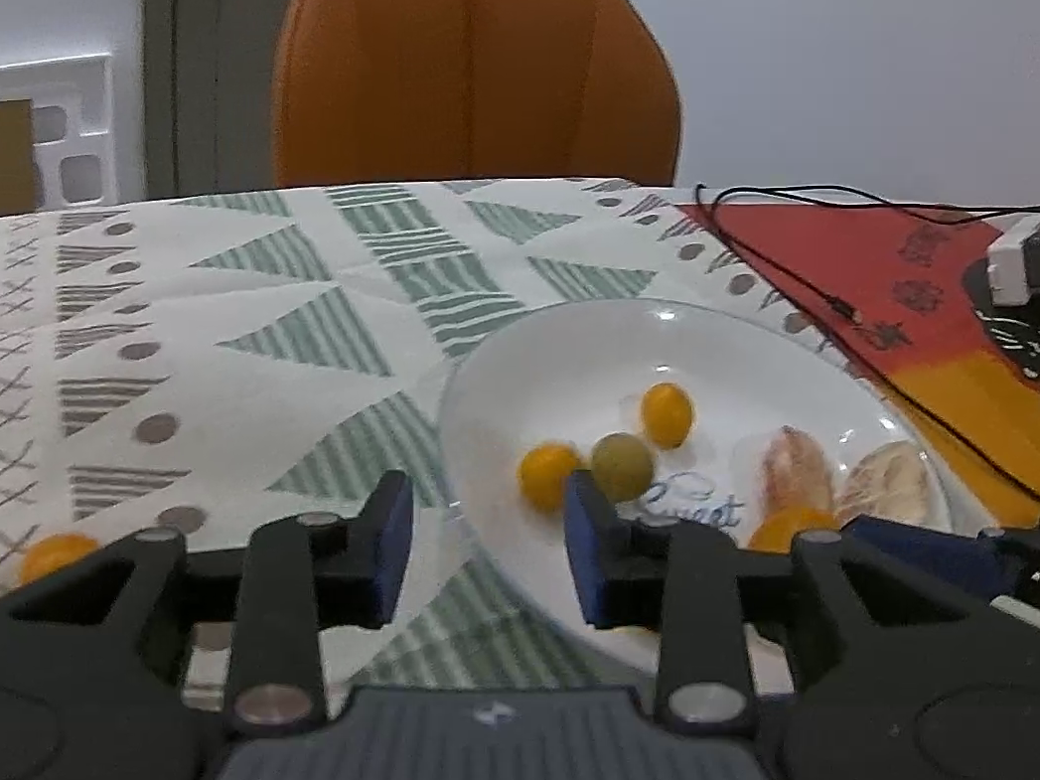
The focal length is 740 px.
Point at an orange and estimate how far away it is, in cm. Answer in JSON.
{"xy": [668, 409], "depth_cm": 30.5}
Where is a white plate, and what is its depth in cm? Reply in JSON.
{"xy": [568, 373], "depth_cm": 32.0}
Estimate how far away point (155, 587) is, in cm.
8.0
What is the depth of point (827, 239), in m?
0.568
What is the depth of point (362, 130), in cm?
67.1
